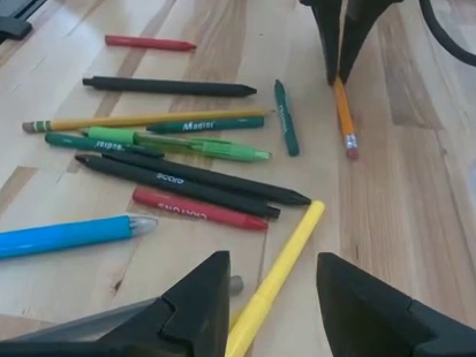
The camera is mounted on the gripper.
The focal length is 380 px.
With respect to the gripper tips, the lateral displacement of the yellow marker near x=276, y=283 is 0.009 m right.
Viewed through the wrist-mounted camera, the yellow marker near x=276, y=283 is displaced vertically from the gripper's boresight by 0.057 m down.
